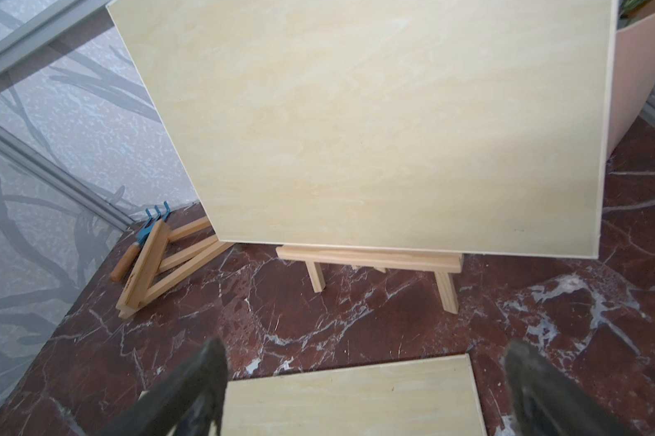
Operator: In the end effector's frame, what displacement reaches the top board at 378,86? (Unit: centimeters)
Robot: right by 1.1; up by 5.7; forward by 17.6
Operator: Does reaching the smaller easel at 445,264 mean moving the hand left or right?
Robot: right
Operator: Ignoring left-right and up-down, how far ahead of the fingers along the approach axis is the smaller easel at 445,264? (Unit: centimeters) Leave out the unit.
Robot: 14.0
